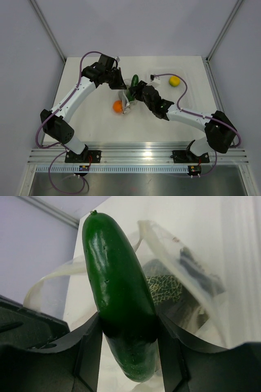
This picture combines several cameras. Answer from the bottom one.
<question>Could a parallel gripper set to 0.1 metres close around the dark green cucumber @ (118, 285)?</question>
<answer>yes</answer>
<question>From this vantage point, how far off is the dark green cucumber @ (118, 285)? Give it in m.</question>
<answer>The depth is 0.105 metres.</answer>
